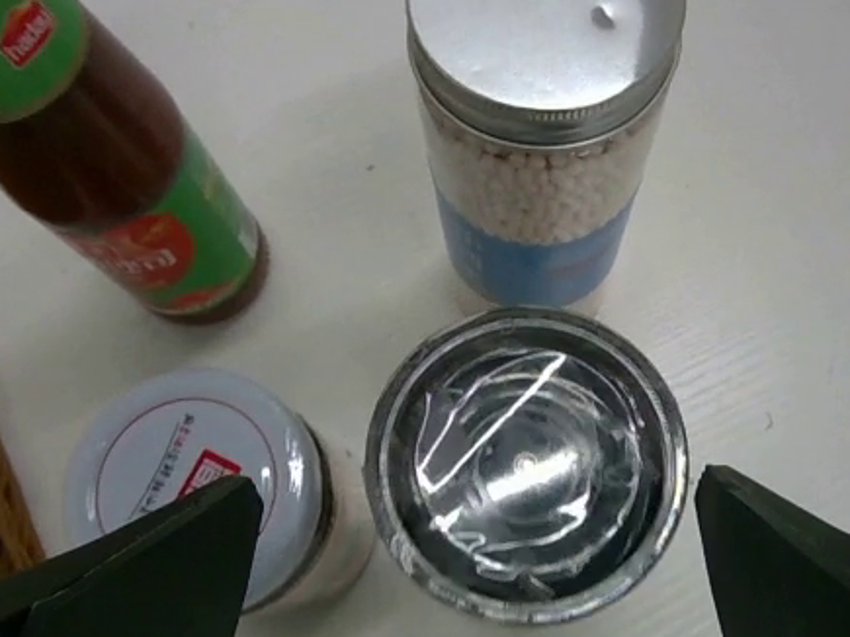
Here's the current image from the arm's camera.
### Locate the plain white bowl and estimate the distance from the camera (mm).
I don't see the plain white bowl anywhere in the frame.

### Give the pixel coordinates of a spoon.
I don't see a spoon.

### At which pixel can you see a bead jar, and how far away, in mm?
542,108, 150 mm

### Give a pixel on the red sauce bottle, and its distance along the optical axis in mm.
86,127, 189 mm

